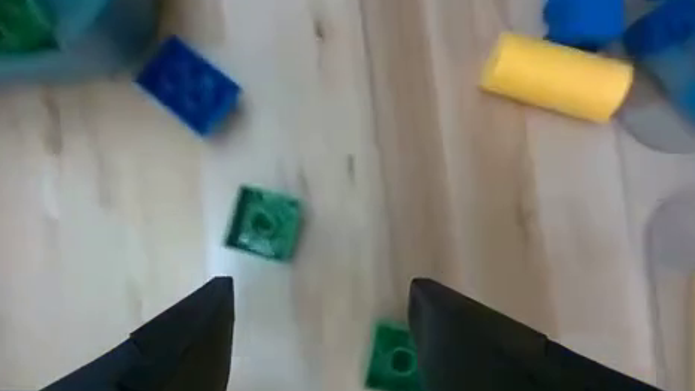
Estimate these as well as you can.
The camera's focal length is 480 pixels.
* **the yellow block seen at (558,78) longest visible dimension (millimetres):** 64
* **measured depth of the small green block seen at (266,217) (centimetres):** 23.8
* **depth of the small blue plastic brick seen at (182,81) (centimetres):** 24.4
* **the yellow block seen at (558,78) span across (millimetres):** 29
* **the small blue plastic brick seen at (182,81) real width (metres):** 0.031
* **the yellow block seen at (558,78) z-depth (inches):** 9.0
